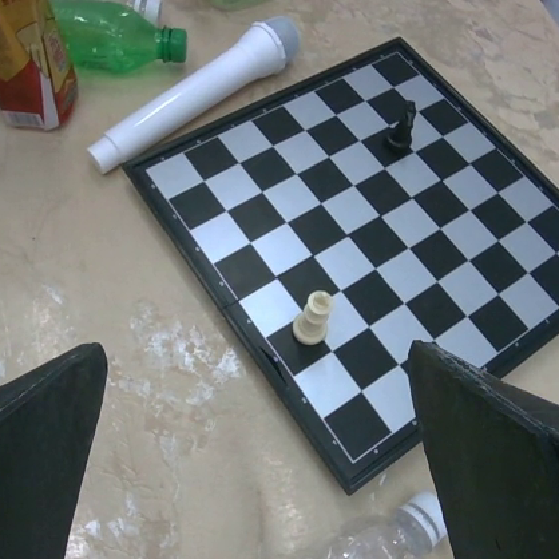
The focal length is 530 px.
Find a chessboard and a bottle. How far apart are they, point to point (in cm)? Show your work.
Chessboard: pixel (447, 244), depth: about 43.3 cm
Bottle: pixel (108, 36), depth: about 47.3 cm
Difference across the image: about 34.9 cm
Depth difference = 47.3 - 43.3 = 4.0 cm
Straight-line distance = sqrt(difference across the image^2 + depth difference^2) = sqrt(34.9^2 + 4.0^2) = 35.1 cm
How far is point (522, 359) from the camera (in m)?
0.396
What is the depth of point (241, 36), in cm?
54.5
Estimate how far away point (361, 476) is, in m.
0.350
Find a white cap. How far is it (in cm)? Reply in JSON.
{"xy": [424, 507], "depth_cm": 34.0}
